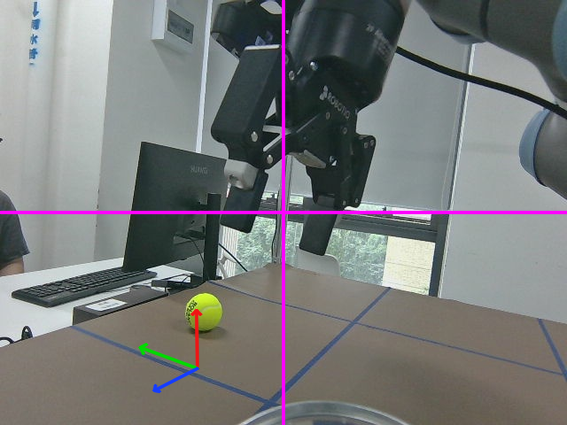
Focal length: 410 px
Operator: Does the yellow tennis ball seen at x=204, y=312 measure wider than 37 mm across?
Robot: Yes
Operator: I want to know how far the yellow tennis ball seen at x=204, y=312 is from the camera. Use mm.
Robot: 747 mm
